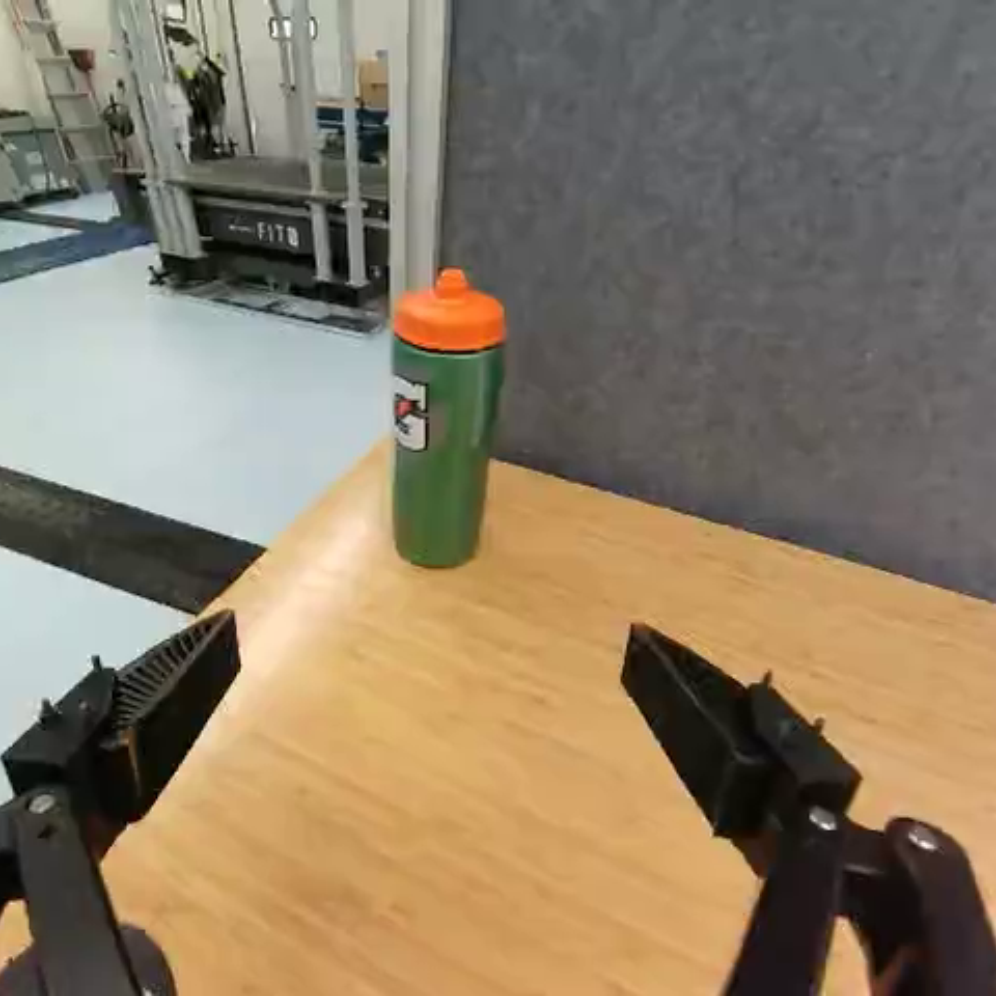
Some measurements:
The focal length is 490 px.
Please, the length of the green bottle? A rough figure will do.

224 mm

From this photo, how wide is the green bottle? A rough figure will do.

69 mm

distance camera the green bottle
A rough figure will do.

337 mm

